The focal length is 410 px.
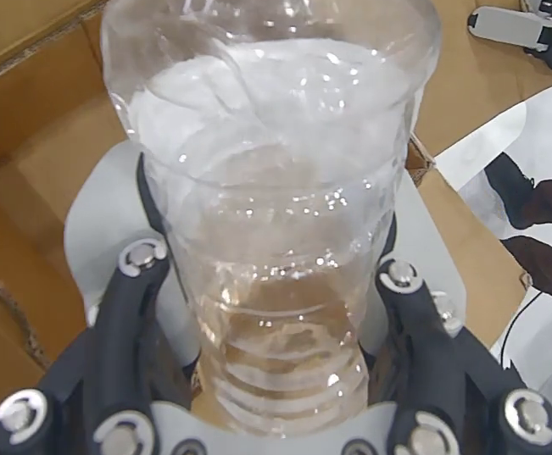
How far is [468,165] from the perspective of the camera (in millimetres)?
522

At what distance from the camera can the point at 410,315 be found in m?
0.086

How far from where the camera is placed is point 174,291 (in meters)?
0.099

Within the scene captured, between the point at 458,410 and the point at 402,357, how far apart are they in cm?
1.4

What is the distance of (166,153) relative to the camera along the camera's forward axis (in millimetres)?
83

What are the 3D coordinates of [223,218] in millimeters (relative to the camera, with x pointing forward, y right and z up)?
(89, -11, 2)

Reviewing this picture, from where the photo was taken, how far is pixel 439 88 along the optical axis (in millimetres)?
294

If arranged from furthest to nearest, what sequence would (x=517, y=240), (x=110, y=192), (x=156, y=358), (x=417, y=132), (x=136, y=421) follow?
1. (x=517, y=240)
2. (x=417, y=132)
3. (x=110, y=192)
4. (x=156, y=358)
5. (x=136, y=421)

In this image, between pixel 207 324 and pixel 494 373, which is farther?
pixel 207 324

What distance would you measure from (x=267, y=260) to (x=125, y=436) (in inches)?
1.73

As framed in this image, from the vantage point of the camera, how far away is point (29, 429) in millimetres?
72

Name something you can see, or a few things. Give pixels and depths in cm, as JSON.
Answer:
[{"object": "bottle", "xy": [267, 62], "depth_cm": 7.1}]

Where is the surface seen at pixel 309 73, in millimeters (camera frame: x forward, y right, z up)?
(72, 6, 28)

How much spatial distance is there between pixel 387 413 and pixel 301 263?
3.7 cm

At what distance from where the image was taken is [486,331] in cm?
30.8

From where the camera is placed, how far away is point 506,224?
4.402 ft

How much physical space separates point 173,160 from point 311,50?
36 mm

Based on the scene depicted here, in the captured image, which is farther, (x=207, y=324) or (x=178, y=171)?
(x=207, y=324)
